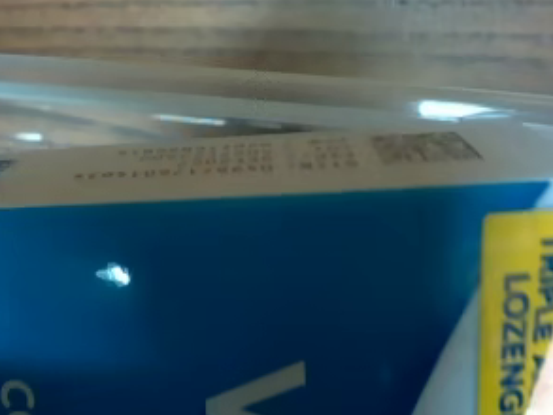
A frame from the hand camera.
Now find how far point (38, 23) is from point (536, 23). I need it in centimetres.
roughly 14.9 cm
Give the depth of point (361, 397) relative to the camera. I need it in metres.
roughly 0.065 m
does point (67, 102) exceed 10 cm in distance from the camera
yes
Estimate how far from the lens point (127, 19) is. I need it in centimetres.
roughly 18.6 cm
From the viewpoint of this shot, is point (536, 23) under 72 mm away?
no
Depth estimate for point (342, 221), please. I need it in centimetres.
roughly 5.9 cm
